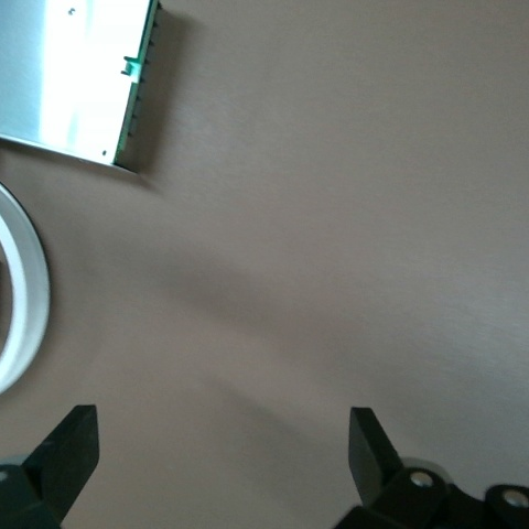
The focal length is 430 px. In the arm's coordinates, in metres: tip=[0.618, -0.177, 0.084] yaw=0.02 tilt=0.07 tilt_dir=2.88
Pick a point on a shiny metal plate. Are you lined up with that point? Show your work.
Shiny metal plate: at (42, 74)
Spot straight below the gripper: (243, 363)
Offset right in the picture ≈ -0.092 m
Offset up in the picture ≈ 0.157 m
Picture right, in the arm's axes = (cos(yaw), sin(yaw)) = (cos(0.02), sin(0.02)) = (1.000, 0.020)
Picture up, in the arm's axes = (-sin(yaw), cos(yaw)) = (-0.020, 1.000)
Move = offset right · picture right + offset up · picture up = -0.092 · (1.000, 0.020) + 0.157 · (-0.020, 1.000) = (-0.095, 0.155) m
New position = tip + move = (0.618, -0.177) + (-0.095, 0.155) = (0.523, -0.022) m
Length of the move = √((-0.095)² + 0.155²) = 0.182 m
Lined up (within 0.02 m)? 0.182 ≥ 0.02, so no
